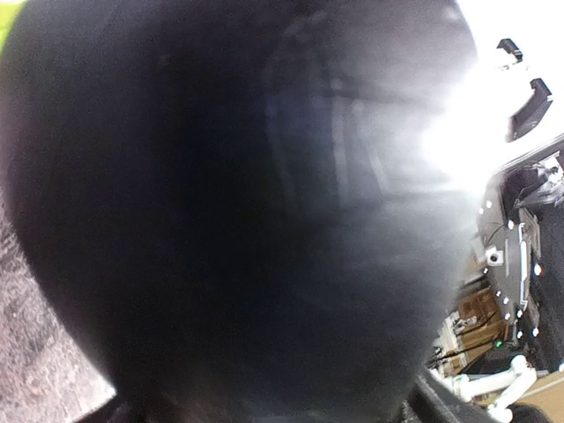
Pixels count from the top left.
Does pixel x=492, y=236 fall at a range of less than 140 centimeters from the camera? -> Yes
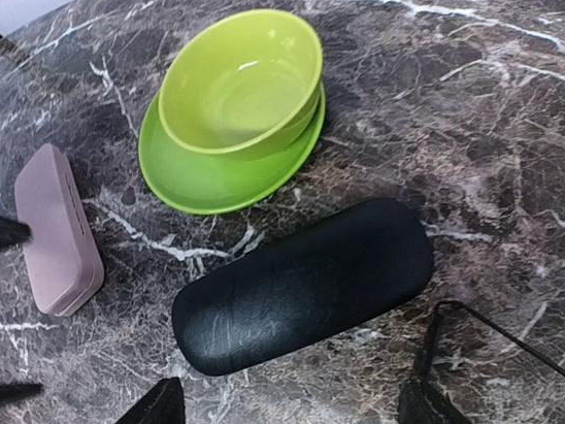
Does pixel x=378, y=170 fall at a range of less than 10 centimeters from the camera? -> No
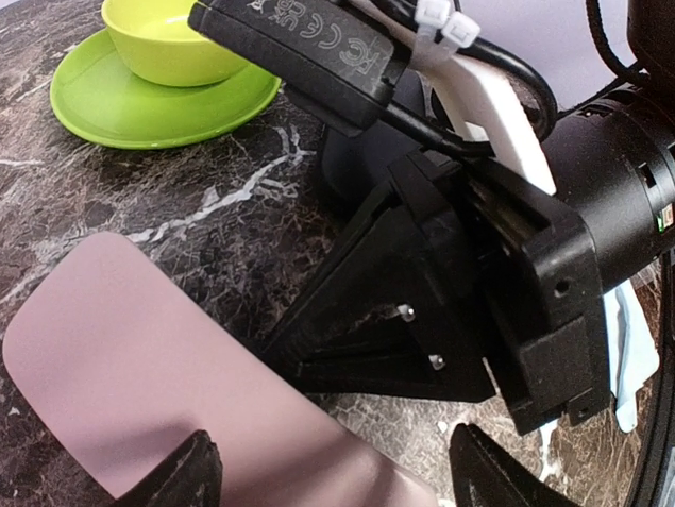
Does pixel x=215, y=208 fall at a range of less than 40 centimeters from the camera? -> Yes
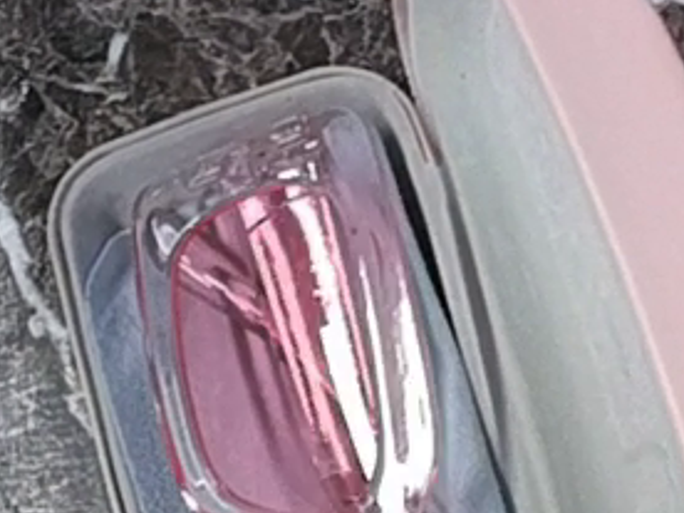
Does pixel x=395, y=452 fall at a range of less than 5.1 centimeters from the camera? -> No
